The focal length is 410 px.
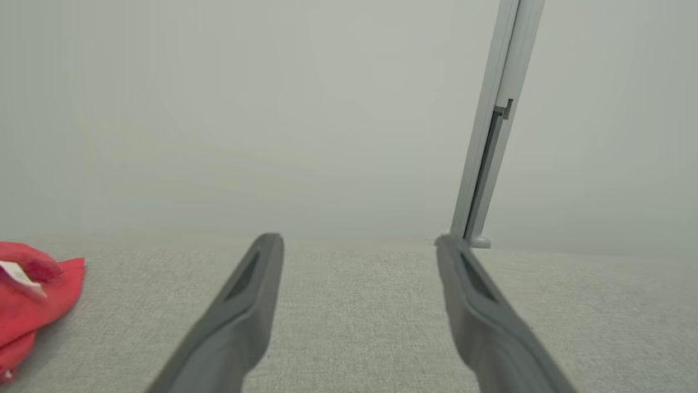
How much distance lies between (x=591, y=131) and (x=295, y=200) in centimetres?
53.9

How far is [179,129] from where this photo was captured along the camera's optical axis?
2.262 ft

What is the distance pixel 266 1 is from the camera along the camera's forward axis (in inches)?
24.42

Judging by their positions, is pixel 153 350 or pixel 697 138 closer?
pixel 153 350

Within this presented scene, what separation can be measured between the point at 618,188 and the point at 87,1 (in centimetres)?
93.8

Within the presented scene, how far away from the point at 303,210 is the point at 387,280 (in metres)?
0.392

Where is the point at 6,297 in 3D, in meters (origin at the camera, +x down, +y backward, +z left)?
(0.060, -0.244, 0.205)

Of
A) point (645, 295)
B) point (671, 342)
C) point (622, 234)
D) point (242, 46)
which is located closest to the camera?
point (671, 342)

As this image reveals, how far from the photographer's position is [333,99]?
672 mm

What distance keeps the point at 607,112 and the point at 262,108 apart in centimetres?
58.9

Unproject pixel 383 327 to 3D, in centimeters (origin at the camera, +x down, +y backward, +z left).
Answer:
(10.1, -30.8, -2.6)

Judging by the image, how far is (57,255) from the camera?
1.285ft

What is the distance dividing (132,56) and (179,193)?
0.228 m

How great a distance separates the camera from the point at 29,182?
28.37 inches

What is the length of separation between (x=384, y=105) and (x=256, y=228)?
1.048 ft

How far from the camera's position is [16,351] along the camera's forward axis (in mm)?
237

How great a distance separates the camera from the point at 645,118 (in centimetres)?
68.4

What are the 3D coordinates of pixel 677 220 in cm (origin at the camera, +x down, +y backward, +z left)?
(4.6, -75.9, -65.2)

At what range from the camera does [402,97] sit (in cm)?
67.2

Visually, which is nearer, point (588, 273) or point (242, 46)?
point (588, 273)

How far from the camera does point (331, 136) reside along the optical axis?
0.695 meters

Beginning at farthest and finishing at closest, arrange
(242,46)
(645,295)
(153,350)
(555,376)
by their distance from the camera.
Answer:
(242,46) > (645,295) > (153,350) > (555,376)

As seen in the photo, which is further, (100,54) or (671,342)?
(100,54)
